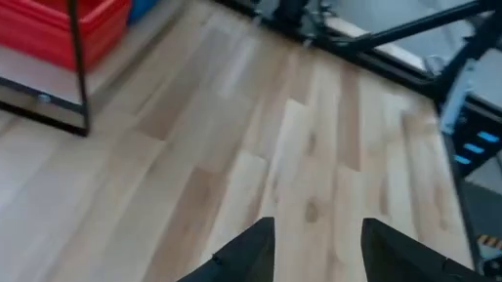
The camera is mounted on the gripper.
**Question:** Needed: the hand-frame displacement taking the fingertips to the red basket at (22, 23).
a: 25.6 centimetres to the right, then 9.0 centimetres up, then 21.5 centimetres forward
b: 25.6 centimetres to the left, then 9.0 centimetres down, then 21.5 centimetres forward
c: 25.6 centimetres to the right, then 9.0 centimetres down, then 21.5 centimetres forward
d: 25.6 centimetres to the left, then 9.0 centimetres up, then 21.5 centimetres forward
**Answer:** d

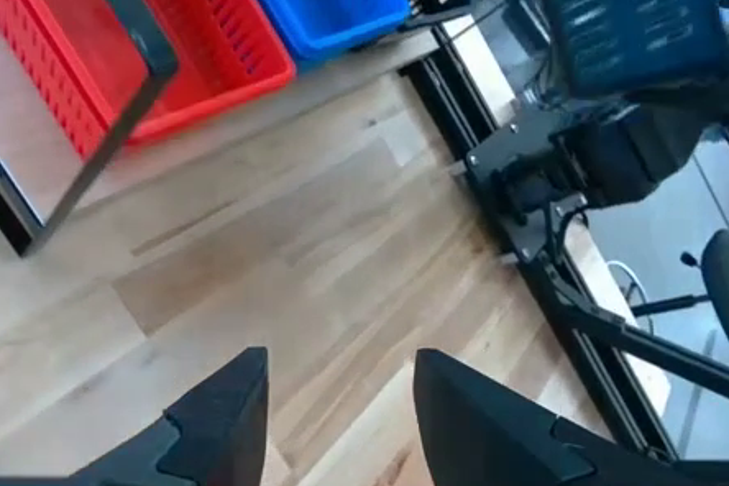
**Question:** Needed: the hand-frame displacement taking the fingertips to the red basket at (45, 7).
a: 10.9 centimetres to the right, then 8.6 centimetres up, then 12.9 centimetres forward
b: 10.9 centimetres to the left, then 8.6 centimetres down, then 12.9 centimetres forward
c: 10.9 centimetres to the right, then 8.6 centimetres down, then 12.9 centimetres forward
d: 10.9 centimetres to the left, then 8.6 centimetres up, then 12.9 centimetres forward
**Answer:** d

